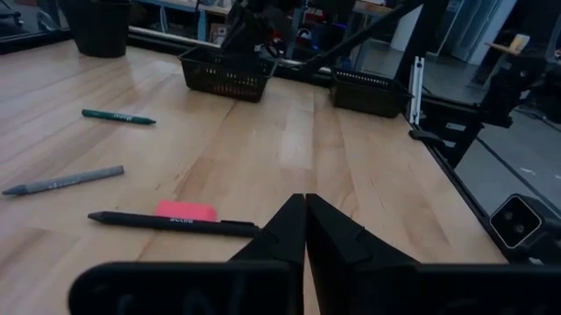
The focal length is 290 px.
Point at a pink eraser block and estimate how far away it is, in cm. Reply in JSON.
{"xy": [172, 209], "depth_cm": 24.7}
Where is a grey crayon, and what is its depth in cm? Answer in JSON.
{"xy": [51, 184], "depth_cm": 24.7}
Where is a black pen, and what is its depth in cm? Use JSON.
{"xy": [224, 227], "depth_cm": 24.1}
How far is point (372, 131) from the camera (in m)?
0.49
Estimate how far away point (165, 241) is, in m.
0.23
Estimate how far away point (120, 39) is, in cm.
54.9
